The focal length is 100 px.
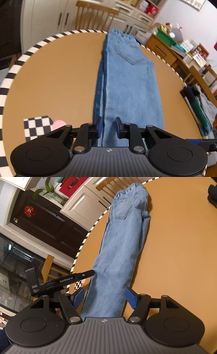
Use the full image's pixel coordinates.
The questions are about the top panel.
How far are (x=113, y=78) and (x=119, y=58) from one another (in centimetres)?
10.5

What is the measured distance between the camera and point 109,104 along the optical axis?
0.689 feet

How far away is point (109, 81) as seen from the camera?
0.245 m

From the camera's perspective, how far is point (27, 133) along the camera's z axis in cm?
12.4

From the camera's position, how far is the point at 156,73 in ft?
1.415

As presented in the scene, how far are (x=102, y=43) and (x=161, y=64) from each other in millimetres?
383

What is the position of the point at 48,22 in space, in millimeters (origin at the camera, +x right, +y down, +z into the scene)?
(-594, -705, 665)

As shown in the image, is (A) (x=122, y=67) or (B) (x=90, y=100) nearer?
(B) (x=90, y=100)

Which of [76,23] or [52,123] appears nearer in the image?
[52,123]

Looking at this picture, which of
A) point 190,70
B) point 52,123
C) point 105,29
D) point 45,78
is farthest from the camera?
point 105,29

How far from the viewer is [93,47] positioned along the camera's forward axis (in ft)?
1.143

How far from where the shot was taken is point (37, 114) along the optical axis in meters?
0.151

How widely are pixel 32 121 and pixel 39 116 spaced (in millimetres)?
20

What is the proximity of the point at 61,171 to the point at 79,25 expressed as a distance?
1.132 metres

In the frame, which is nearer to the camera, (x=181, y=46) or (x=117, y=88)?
(x=117, y=88)

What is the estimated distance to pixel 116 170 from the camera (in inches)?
1.68

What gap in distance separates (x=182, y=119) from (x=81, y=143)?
40.5cm

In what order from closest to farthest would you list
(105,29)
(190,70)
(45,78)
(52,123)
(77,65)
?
(52,123) < (45,78) < (77,65) < (190,70) < (105,29)

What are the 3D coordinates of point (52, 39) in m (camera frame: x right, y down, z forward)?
(-0.215, -0.213, 0.299)

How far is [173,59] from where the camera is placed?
874 millimetres

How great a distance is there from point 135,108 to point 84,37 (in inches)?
13.79

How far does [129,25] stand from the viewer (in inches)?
44.70

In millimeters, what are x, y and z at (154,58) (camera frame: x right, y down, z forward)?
(277, -226, 555)
